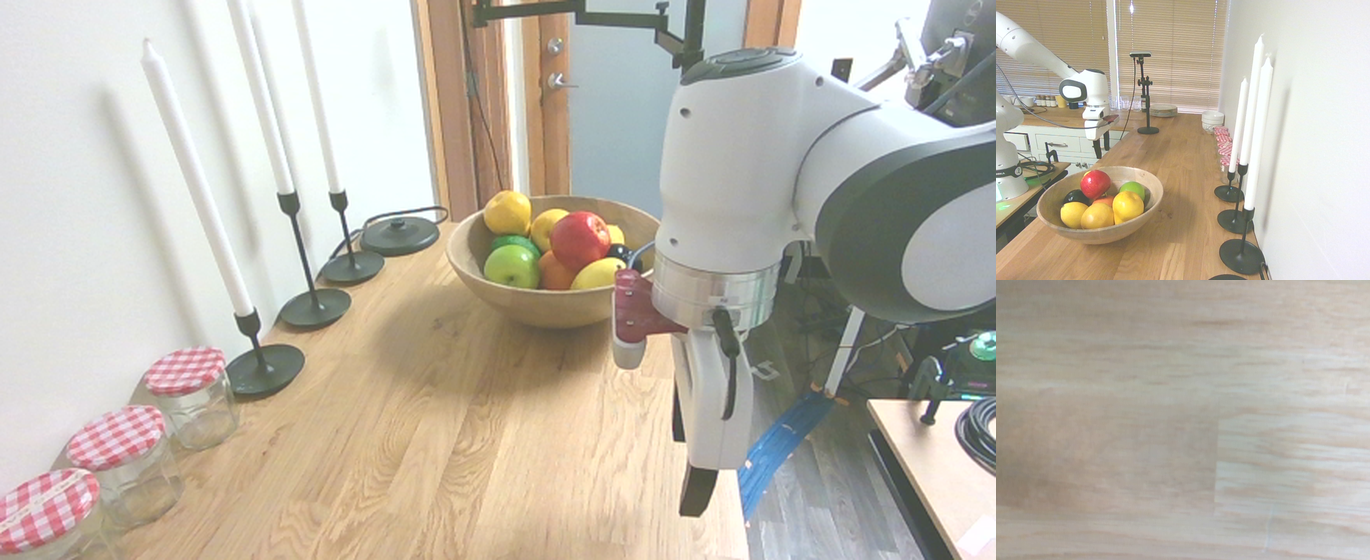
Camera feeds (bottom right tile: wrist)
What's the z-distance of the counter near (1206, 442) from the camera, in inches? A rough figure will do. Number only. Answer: 8
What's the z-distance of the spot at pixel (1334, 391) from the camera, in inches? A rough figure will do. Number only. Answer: 8
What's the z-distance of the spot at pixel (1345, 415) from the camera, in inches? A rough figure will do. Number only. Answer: 8
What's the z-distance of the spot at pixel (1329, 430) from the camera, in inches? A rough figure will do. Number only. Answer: 8
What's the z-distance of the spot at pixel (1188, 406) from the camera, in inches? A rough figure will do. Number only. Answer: 8
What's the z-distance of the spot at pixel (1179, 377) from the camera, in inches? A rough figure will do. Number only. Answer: 8
